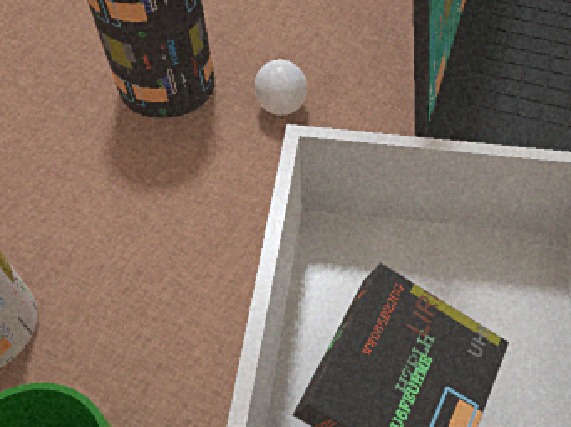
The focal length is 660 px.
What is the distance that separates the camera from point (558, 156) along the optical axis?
0.392m

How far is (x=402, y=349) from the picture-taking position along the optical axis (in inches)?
12.06

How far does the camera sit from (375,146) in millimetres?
406

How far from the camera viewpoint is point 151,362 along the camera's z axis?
404 mm

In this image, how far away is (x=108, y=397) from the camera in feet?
1.285

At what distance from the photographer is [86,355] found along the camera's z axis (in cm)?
40.9

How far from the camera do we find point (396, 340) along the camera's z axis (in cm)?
30.7

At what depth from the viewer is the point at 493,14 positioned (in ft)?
1.887

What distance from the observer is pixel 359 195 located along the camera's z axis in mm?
444
